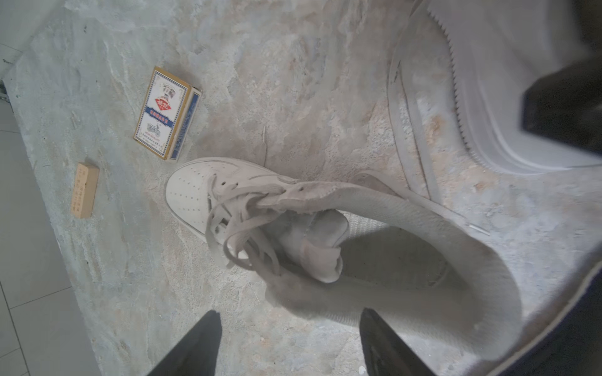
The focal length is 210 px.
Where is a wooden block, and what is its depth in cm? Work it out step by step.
Pixel: (86, 173)
Edge pixels: (79, 217), (88, 164)
Span in pixels = sqrt((88 - 79)^2 + (217 - 164)^2) = 54 px
Physical span ≈ 7.5 cm
Depth = focal length * physical span / span in pixels = 210 * 7.5 / 54 = 29.2 cm
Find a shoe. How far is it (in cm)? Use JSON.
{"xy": [205, 184], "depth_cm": 19.3}
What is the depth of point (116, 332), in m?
0.317
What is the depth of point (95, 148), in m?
0.301
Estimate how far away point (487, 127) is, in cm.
17.0
